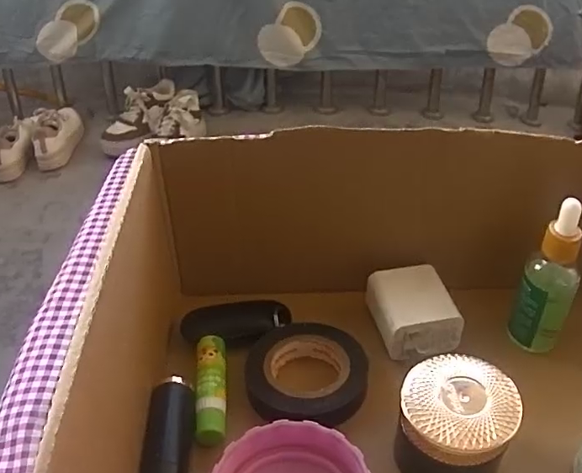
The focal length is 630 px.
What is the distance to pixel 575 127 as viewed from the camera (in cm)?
158.3

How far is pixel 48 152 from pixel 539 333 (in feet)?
4.340

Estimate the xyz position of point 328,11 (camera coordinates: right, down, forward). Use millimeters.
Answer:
(91, -540, 1442)

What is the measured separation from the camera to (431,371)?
0.276m

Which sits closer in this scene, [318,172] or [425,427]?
[425,427]

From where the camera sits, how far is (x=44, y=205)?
1318mm

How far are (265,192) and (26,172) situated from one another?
127.6cm

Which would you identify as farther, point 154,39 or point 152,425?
point 154,39

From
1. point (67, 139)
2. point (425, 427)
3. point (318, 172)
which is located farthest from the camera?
point (67, 139)

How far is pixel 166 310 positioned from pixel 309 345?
0.080 meters

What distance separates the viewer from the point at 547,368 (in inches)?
12.89

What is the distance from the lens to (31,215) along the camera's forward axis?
128.7cm

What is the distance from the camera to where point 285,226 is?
351 millimetres

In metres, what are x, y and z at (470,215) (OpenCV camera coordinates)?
(0.101, -0.014, 0.346)

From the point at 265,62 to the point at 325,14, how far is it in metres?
0.191

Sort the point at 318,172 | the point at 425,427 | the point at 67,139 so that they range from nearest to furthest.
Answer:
the point at 425,427 → the point at 318,172 → the point at 67,139

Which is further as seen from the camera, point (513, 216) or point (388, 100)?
point (388, 100)

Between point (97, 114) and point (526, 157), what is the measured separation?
145.4 centimetres

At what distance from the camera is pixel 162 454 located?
274 mm

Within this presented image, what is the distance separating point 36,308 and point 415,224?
2.907ft

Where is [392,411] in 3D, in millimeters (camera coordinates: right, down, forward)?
(52, 87, 306)

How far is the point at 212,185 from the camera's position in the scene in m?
0.337

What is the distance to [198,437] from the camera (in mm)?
290
